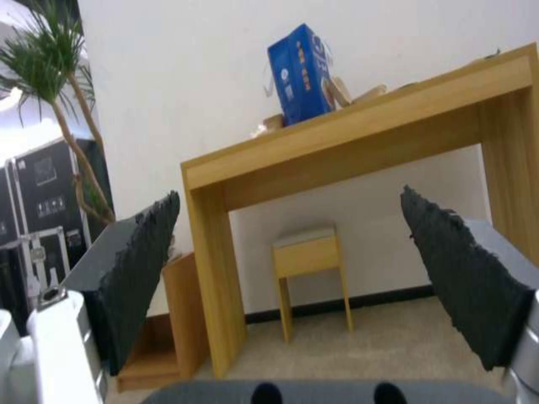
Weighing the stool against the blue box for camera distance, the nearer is the blue box.
